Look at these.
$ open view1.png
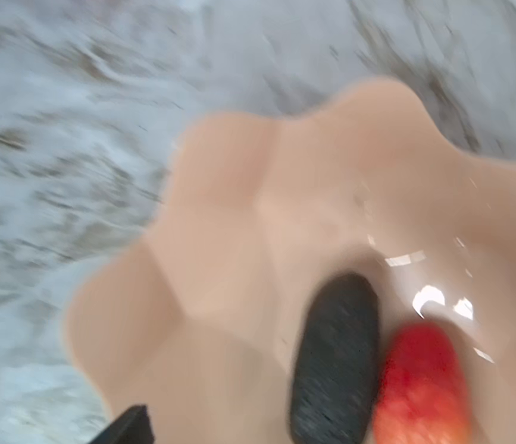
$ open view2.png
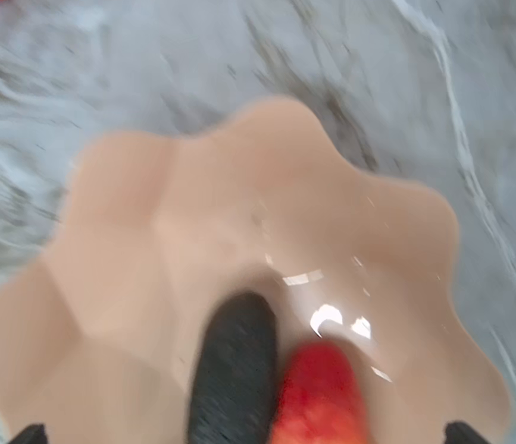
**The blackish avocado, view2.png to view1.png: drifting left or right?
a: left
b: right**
b

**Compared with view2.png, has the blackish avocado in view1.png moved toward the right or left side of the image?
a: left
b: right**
b

